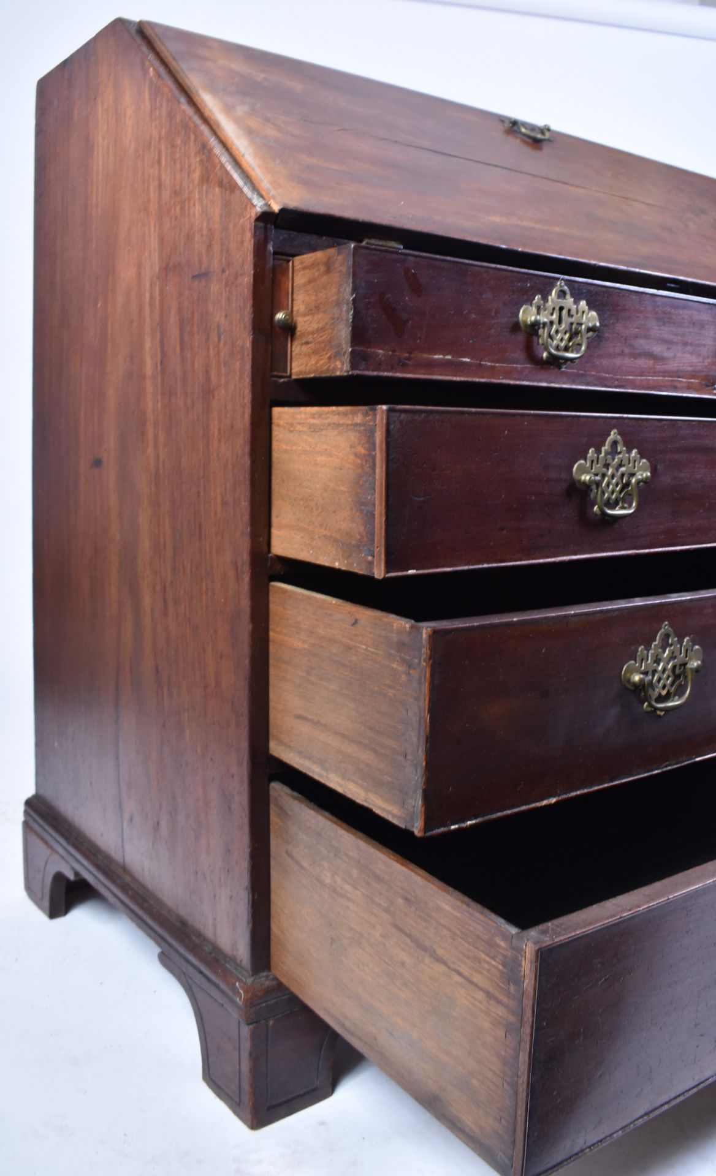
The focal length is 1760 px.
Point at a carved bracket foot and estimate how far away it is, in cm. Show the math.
Location: (258, 1050)
Opposite edges: (159, 958), (319, 1100)
Apparent size = sqrt((319 - 159)^2 + (1100 - 958)^2) = 214 px
Real size: about 19.0 cm
Distance from the camera = focal length * real size / apparent size = 1760 * 19.0 / 214 = 156.3 cm
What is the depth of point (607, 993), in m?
1.300
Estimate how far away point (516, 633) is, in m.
1.349
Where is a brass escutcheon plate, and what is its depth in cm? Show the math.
Location: (663, 670)
Opposite edges: (644, 709), (685, 637)
Apparent size = sqrt((685 - 644)^2 + (709 - 637)^2) = 83 px
Real size: about 6.8 cm
Distance from the camera = focal length * real size / apparent size = 1760 * 6.8 / 83 = 144.2 cm
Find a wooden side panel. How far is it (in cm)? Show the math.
Location: (148, 487)
Opposite edges: (119, 21), (182, 917)
Apparent size = sqrt((182 - 119)^2 + (917 - 21)^2) = 898 px
Real size: about 85.0 cm
Distance from the camera = focal length * real size / apparent size = 1760 * 85.0 / 898 = 166.6 cm
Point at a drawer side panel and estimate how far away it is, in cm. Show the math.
Location: (349, 699)
Opposite edges: (299, 588), (405, 825)
Apparent size = sqrt((405 - 299)^2 + (825 - 588)^2) = 260 px
Real size: about 20.6 cm
Distance from the camera = focal length * real size / apparent size = 1760 * 20.6 / 260 = 139.4 cm
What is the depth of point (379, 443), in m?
1.311
